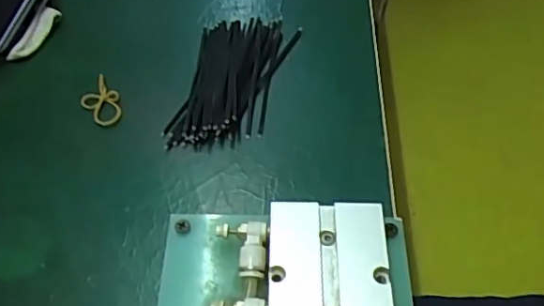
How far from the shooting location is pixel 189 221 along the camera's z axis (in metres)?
0.29

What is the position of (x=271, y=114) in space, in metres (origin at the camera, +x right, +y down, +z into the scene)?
(0.000, -0.024, 0.351)

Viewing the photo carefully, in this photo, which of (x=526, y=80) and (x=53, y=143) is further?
(x=526, y=80)

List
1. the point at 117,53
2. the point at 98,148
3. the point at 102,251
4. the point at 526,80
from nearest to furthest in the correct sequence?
the point at 102,251, the point at 98,148, the point at 117,53, the point at 526,80

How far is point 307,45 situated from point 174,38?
9.0 centimetres

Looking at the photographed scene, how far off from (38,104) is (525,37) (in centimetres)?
129.2

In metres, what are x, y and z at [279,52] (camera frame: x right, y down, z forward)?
(0.005, -0.068, 0.381)

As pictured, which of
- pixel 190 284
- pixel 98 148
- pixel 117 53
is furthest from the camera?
pixel 117 53

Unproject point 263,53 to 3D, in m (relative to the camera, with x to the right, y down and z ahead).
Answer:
(-0.006, -0.066, 0.376)

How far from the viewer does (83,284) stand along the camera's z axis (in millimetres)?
293

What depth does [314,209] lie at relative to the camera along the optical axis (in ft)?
0.90

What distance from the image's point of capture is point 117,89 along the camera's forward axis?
0.36 m

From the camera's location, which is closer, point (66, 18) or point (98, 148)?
point (98, 148)

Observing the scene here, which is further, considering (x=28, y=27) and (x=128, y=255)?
(x=28, y=27)

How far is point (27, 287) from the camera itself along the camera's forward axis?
0.960 ft

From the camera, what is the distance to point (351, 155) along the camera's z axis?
0.34 metres

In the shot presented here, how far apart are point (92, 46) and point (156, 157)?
10.7cm

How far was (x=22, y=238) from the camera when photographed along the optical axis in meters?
0.31

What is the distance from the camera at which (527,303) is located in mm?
507

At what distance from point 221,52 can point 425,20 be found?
1.26 metres

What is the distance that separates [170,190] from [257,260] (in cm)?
8.0

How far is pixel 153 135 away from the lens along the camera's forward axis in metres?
0.34

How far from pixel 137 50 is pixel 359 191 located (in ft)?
0.58
